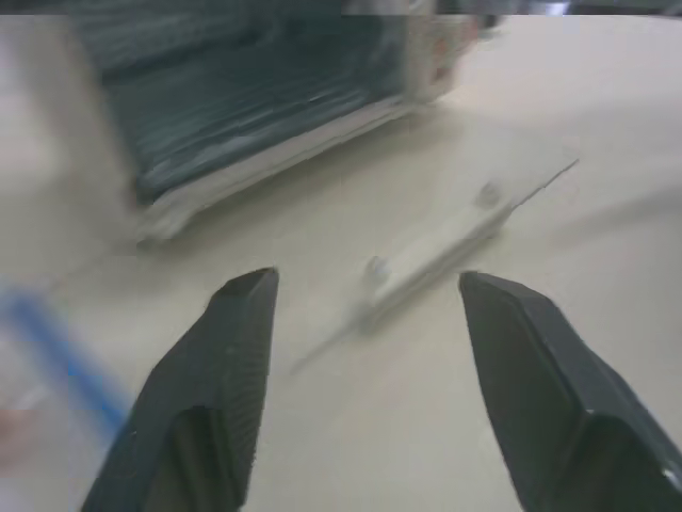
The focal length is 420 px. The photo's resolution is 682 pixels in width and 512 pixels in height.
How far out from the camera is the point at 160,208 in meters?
0.27

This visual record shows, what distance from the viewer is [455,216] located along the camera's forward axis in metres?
0.29

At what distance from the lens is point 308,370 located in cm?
21.0

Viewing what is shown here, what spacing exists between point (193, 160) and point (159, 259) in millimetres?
77

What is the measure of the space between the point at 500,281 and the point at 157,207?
0.25 m

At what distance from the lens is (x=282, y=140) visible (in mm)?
338

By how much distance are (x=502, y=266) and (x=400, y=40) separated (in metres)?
0.23

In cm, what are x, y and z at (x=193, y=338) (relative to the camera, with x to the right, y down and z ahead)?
(-2.5, 1.4, 7.2)

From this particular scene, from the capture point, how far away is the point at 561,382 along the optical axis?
0.206 feet

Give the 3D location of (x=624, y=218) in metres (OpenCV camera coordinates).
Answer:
(0.189, -0.026, 0.277)

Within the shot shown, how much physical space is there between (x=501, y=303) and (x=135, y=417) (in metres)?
0.07

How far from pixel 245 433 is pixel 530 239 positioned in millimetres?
242

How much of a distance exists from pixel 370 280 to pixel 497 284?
164 mm

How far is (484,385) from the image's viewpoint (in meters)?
0.09

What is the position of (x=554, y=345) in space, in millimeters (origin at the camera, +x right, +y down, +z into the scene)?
(34, 14, 67)

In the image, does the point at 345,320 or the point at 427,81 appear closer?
the point at 345,320

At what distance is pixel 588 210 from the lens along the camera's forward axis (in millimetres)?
285

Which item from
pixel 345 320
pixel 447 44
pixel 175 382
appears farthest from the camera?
pixel 447 44

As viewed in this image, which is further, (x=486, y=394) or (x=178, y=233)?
(x=178, y=233)

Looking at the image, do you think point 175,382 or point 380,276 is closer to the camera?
point 175,382

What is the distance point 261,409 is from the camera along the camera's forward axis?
81mm

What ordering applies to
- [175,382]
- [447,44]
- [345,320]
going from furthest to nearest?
[447,44]
[345,320]
[175,382]

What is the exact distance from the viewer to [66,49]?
0.718 ft
